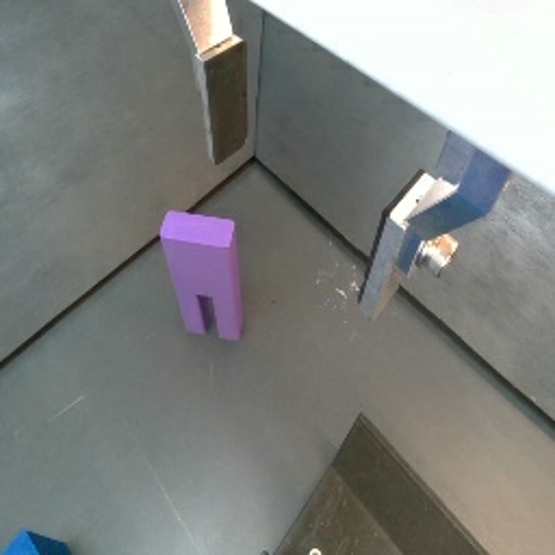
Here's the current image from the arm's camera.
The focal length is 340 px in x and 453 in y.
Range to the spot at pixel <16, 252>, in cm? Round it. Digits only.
30
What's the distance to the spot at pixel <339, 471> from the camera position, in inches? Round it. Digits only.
10
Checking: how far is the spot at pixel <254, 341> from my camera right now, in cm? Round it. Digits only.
32
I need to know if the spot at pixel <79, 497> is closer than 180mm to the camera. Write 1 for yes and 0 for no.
0
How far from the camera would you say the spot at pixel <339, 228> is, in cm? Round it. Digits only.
37
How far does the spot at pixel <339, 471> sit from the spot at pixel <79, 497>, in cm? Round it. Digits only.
20
